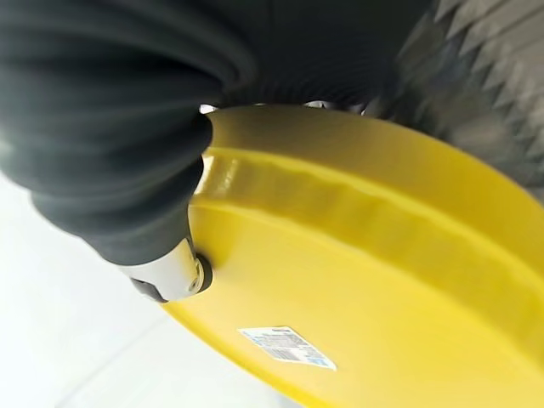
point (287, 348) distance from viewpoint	7 in
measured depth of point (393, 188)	2 in
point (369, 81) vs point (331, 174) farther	point (369, 81)
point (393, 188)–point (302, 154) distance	1 in
